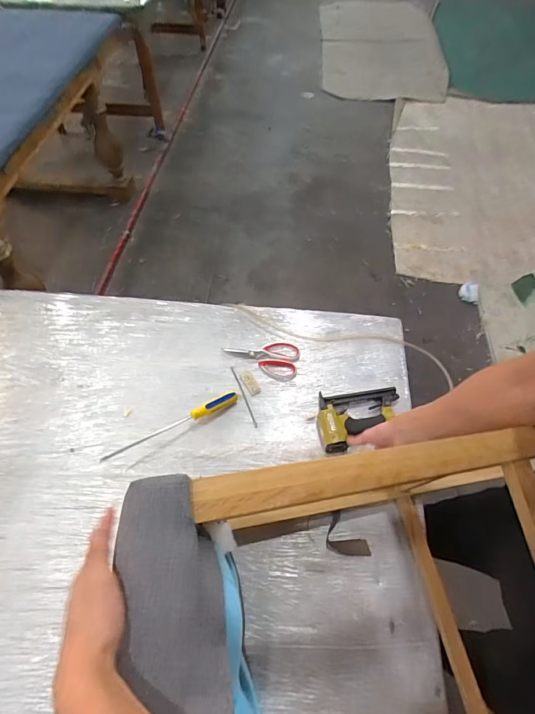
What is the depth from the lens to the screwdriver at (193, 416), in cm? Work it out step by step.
Opposite edges: (103, 457), (238, 399)
True size across the line of sight ≈ 32.6 cm
Size in the image = √((238 − 103)² + (457 − 399)²) = 147 px
Focal length ≈ 390 px
Distance = focal length × true size / size in the image = 390 × 32.6 / 147 = 86.5 cm
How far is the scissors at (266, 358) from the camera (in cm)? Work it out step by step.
Opposite edges: (223, 349), (296, 366)
True size across the line of sight ≈ 18.8 cm
Size in the image = √((296 − 223)² + (366 − 349)²) = 75 px
Distance = focal length × true size / size in the image = 390 × 18.8 / 75 = 97.8 cm
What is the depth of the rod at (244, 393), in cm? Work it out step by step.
Opposite edges: (232, 366), (257, 428)
True size across the line of sight ≈ 15.7 cm
Size in the image = √((257 − 232)² + (428 − 366)²) = 67 px
Distance = focal length × true size / size in the image = 390 × 15.7 / 67 = 91.4 cm
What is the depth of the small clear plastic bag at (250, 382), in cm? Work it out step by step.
Opposite edges: (243, 371), (257, 395)
True size across the line of sight ≈ 6.7 cm
Size in the image = √((257 − 243)² + (395 − 371)²) = 28 px
Distance = focal length × true size / size in the image = 390 × 6.7 / 28 = 93.3 cm
